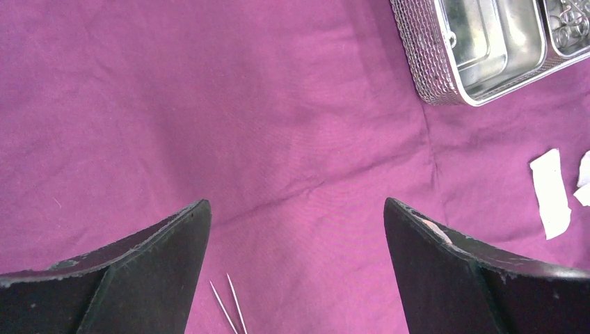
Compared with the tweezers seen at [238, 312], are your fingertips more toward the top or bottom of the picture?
top
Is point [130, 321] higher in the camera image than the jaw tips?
no
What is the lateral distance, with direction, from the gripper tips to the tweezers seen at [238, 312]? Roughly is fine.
left 6 centimetres
